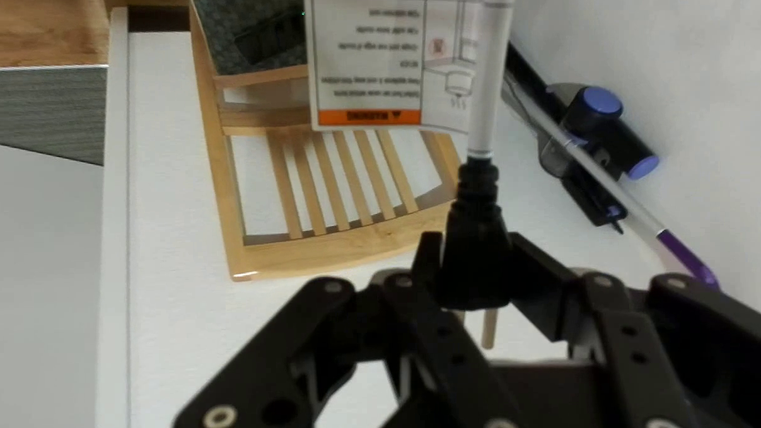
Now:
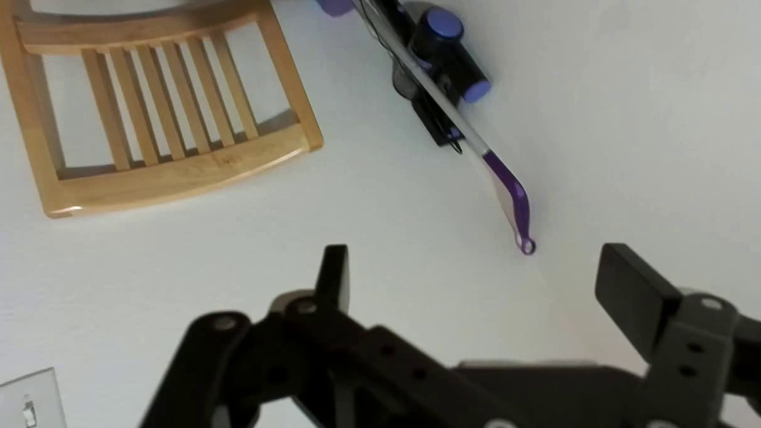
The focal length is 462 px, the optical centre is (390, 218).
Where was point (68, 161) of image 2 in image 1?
[248, 229]
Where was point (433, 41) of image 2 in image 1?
[591, 118]
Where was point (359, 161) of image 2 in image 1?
hidden
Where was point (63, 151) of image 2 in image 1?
[245, 221]
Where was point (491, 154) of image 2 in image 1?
[667, 234]
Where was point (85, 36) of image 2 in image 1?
[269, 121]
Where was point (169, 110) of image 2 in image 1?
[335, 185]
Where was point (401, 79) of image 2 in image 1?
[550, 157]
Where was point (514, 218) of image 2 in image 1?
hidden
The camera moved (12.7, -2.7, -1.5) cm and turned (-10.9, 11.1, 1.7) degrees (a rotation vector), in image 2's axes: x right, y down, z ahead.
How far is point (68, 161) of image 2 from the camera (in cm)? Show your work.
Match in image 1: (248, 229)
Lens distortion: small
With the camera's turn undone = (248, 229) rotated by (10.9, -11.1, -1.7) degrees = (138, 143)
Shift in x = 138 - 68 = 70 px
Pixels from centre = 138 - 390 = -252 px
Depth = (focal length · move right - pixels from centre · move ahead) / shift = (462 · 12.7 - (-252) · (-1.5)) / 70 = (5867.4 - 378) / 70 = 5489.4 / 70 = 78.4 cm
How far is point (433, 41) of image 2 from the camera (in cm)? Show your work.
Match in image 1: (591, 118)
Lens distortion: small
With the camera's turn undone = (591, 118) rotated by (10.9, -11.1, -1.7) degrees = (496, 26)
Shift in x = 496 - 433 = 63 px
Pixels from centre = 496 - 390 = 106 px
Depth = (focal length · move right - pixels from centre · move ahead) / shift = (462 · 12.7 - 106 · (-1.5)) / 63 = (5867.4 - (-159)) / 63 = 6026.4 / 63 = 95.7 cm
